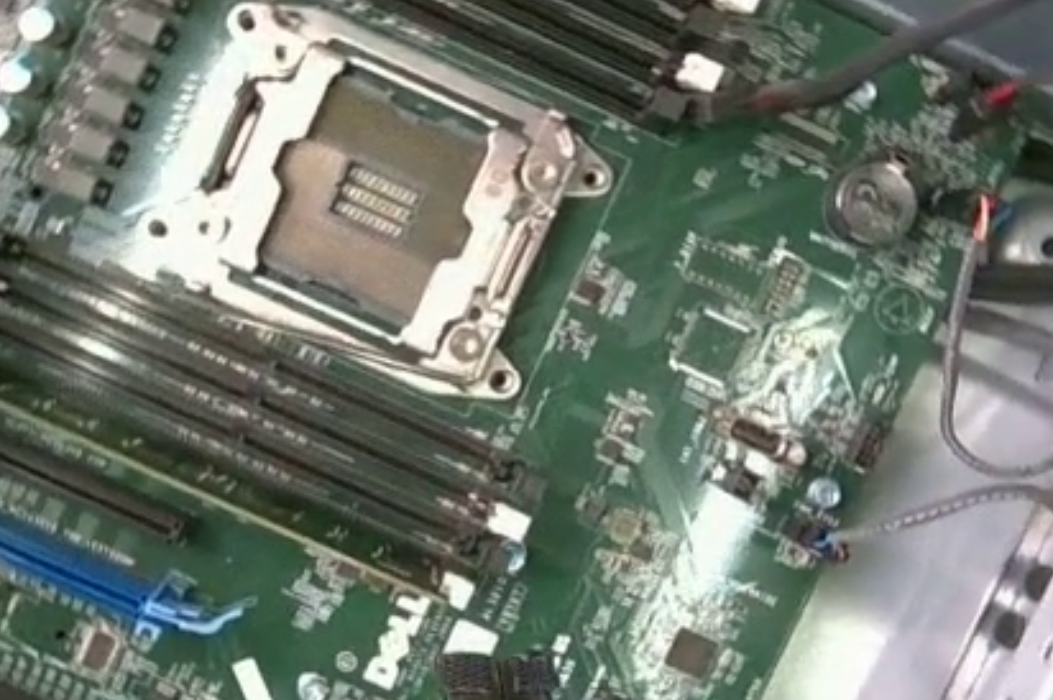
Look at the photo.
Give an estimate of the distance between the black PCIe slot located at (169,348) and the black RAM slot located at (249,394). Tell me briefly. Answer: ~0.023 m
